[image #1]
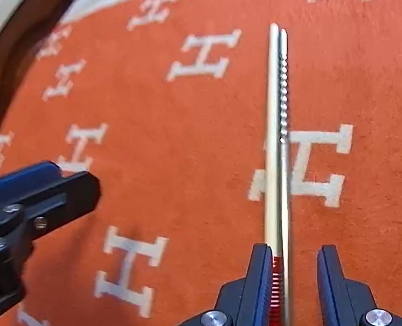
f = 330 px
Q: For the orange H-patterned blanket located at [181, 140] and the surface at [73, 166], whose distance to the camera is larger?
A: The surface at [73, 166].
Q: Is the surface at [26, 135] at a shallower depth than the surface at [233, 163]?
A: No.
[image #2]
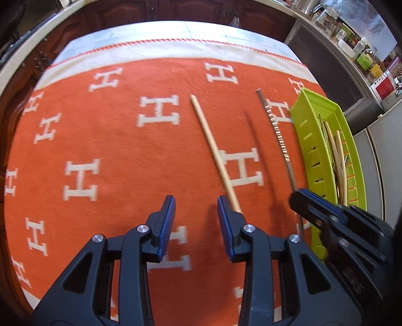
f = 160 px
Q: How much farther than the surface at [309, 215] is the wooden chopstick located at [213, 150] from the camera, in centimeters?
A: 6.2 centimeters.
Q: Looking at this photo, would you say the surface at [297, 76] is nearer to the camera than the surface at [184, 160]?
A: No.
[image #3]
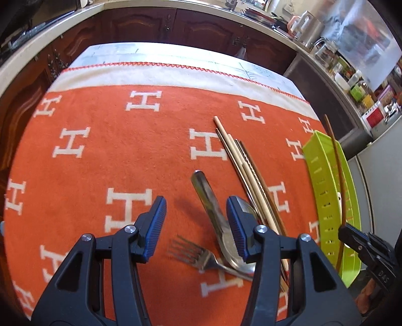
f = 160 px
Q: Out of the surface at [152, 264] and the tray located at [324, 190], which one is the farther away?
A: The tray located at [324, 190].
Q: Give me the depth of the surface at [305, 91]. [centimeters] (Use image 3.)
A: 64.8 centimeters.
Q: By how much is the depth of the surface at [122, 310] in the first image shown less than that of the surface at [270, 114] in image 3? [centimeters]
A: 8.8 centimeters.
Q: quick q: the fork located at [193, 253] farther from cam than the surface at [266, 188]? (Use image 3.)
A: No.
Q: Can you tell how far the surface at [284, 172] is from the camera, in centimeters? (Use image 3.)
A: 20.0 centimeters.
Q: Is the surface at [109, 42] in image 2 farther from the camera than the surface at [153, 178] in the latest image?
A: Yes.
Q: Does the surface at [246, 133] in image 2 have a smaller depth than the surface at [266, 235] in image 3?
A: No.
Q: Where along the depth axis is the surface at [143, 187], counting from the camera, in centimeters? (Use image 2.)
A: 13.6 centimeters.
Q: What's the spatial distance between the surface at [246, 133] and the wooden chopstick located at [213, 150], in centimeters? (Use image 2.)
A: 4.8 centimeters.
